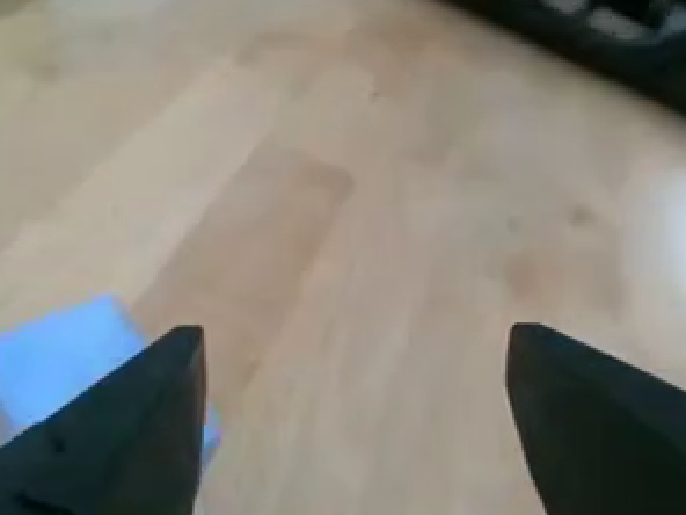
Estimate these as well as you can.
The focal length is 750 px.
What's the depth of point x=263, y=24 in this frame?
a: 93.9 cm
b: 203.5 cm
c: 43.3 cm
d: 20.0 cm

c

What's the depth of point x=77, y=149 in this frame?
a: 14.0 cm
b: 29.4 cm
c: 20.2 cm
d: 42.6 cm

b

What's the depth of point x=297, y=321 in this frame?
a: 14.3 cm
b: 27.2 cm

b

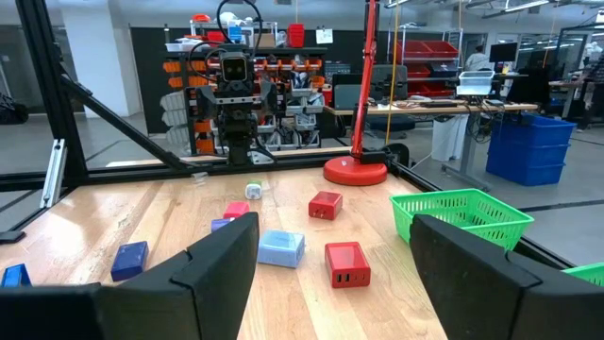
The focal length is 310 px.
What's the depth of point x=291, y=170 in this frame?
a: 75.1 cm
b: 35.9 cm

a

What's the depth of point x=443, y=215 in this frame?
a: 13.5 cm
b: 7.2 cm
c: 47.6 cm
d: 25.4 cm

c

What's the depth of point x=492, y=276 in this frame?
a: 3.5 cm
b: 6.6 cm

b

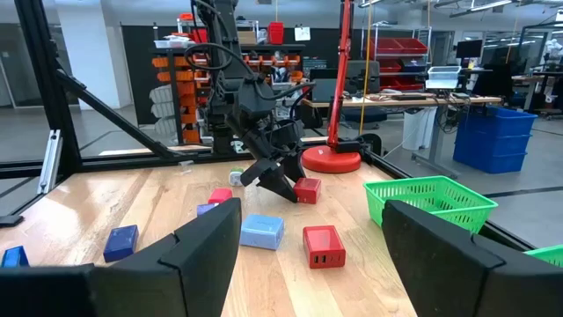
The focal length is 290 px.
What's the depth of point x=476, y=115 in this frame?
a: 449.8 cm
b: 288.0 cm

b

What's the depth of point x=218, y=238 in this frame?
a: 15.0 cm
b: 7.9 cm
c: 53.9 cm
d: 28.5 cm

b

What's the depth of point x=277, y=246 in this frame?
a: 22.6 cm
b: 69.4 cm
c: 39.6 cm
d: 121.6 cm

c

